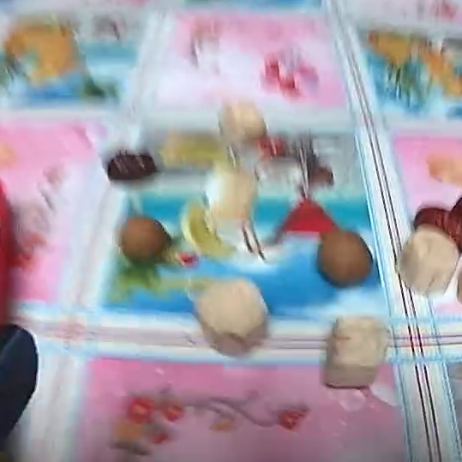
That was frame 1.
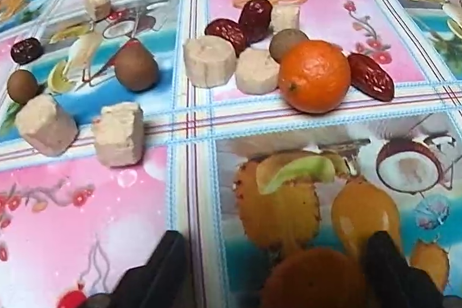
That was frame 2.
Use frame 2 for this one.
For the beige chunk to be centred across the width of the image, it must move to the right.
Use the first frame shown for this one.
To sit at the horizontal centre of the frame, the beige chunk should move left.
